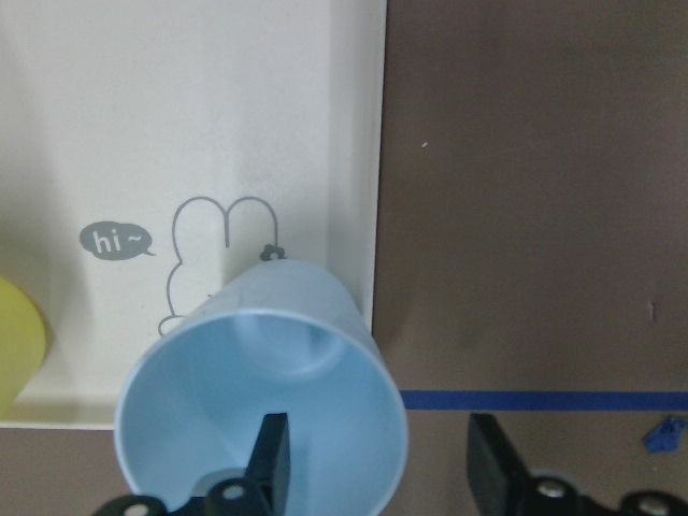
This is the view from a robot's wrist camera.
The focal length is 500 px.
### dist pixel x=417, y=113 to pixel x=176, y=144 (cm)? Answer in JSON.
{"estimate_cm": 9.3}

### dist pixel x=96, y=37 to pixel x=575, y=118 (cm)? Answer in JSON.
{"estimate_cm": 18.1}

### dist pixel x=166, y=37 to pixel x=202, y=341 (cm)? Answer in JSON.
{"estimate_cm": 11.2}

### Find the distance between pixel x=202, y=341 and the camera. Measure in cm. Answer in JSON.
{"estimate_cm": 18.7}

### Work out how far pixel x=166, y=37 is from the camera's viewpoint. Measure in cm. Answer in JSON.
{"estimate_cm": 18.0}

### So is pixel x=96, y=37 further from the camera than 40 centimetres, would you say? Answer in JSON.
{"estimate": false}

